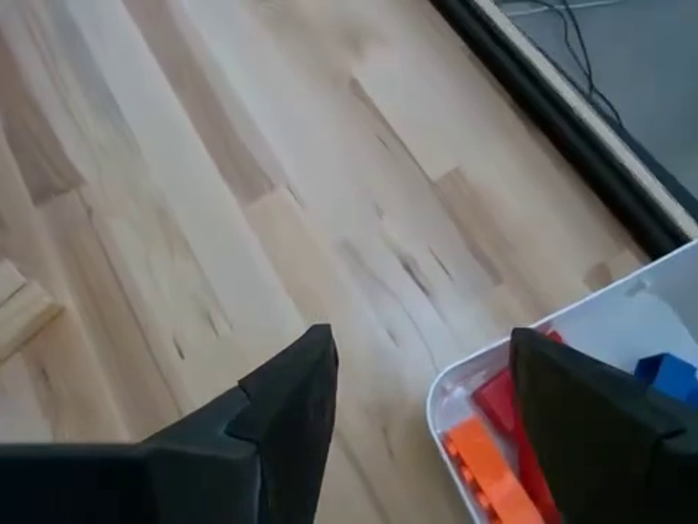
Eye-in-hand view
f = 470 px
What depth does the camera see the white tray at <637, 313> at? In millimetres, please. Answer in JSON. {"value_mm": 298}
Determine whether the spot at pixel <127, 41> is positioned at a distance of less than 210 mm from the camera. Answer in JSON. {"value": false}
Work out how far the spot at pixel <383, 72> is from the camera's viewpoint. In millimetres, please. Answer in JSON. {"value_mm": 382}
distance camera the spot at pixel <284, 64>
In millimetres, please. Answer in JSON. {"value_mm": 393}
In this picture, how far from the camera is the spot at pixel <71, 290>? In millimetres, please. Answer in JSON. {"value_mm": 343}
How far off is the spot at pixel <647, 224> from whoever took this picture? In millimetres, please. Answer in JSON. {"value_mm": 307}
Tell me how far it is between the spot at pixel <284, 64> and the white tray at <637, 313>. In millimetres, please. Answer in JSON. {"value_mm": 327}
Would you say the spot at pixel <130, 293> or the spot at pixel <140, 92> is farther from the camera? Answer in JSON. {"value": "spot at pixel <140, 92>"}
